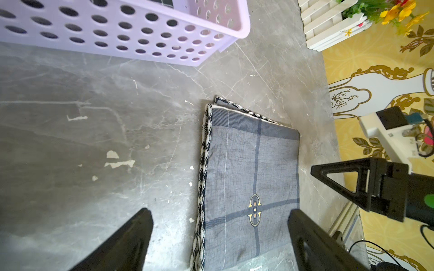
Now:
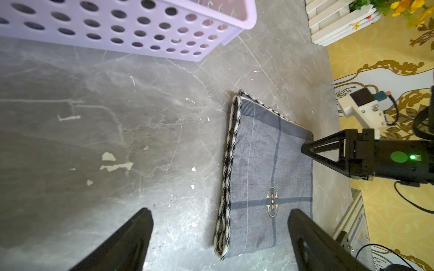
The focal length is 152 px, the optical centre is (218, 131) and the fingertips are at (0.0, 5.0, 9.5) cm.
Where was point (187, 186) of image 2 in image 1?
[185, 183]
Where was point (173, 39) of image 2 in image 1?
[173, 46]
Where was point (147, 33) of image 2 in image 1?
[149, 41]
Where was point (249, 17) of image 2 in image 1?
[243, 27]
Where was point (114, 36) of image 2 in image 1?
[119, 44]
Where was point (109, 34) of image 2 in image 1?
[115, 42]
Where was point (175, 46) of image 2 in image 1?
[175, 52]
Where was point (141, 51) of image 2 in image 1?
[144, 57]
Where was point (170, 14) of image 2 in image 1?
[171, 25]
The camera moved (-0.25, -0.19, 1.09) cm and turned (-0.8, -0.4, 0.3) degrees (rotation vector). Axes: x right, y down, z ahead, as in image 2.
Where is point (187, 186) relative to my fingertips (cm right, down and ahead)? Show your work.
In image 1: (185, 183)
Lens distortion: small
Corrected for the turn = (185, 183) rotated by (0.8, 0.4, -0.3) degrees = (187, 181)
Shift in y = 181 - 186 = -5 px, too small to triangulate
Depth ≈ 16.8 cm
Right of the camera ≈ -3.4 cm
Down from the camera ≈ 5.7 cm
Offset = (right, down, depth) - fingertips = (-3.4, 5.7, 16.8) - (0.0, 5.0, 9.5) = (-3.4, 0.7, 7.3) cm
If I closed now, would that point be between the fingertips? no
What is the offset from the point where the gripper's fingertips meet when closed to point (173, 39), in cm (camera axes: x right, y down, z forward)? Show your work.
In image 1: (173, 46)
Lens distortion: small
Corrected for the turn = (173, 46) rotated by (0.8, 0.4, -0.3) degrees = (173, 44)
Shift in y = 44 - 39 = 5 px, too small to triangulate
Depth ≈ 13.6 cm
Right of the camera ≈ -4.1 cm
Down from the camera ≈ -7.8 cm
Offset = (right, down, depth) - fingertips = (-4.1, -7.8, 13.6) - (0.0, 5.0, 9.5) = (-4.1, -12.8, 4.1) cm
If I closed now, would that point be between the fingertips? no
